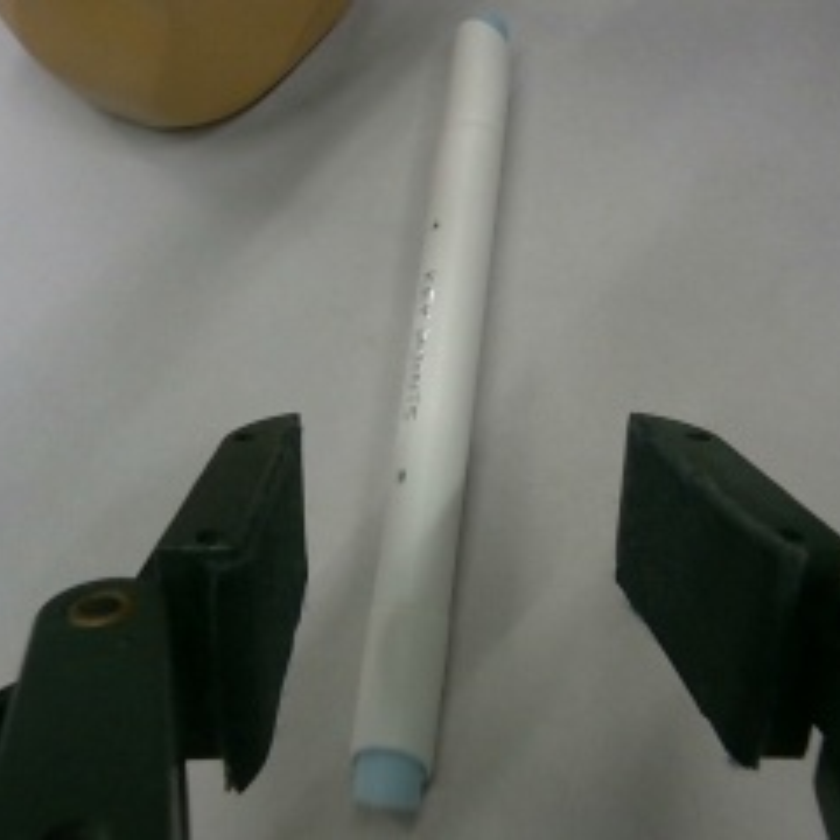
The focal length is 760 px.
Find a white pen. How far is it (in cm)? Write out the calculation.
Position in the image: (432, 421)
Endpoints: (399, 412), (472, 421)
Apparent size = sqrt((472 - 399)^2 + (421 - 412)^2) = 74 px
Real size: about 1.3 cm
Distance from the camera = focal length * real size / apparent size = 760 * 1.3 / 74 = 13.4 cm
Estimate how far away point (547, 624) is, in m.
0.125
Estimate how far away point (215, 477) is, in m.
0.082
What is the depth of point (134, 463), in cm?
13.8
